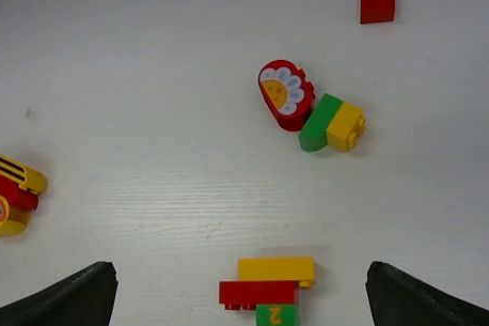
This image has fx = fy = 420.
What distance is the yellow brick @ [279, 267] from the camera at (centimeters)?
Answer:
34.5 cm
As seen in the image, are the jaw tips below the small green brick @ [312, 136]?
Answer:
yes
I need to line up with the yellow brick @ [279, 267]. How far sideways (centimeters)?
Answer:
3.2 cm right
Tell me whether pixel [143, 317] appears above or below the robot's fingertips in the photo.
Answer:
below
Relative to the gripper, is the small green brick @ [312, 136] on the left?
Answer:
no
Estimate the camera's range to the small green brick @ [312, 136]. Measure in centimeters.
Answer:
36.8 cm
